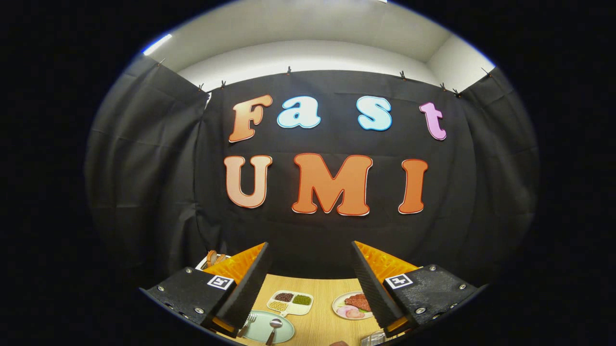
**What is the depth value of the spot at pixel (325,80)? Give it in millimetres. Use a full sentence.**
The spot at pixel (325,80) appears at a camera distance of 723 millimetres.

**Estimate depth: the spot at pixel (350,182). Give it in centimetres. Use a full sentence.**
In this image, the depth of the spot at pixel (350,182) is roughly 69.4 centimetres.

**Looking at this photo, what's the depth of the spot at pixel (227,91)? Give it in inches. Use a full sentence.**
From the viewpoint of this photo, the spot at pixel (227,91) is 32.3 inches away.

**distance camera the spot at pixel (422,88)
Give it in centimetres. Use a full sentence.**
The spot at pixel (422,88) is at a depth of 62.7 centimetres.

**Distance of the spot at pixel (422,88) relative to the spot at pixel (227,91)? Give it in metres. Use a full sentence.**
Measured in 3D, the distance from the spot at pixel (227,91) to the spot at pixel (422,88) is 1.300 metres.

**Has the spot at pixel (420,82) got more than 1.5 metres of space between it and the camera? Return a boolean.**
false

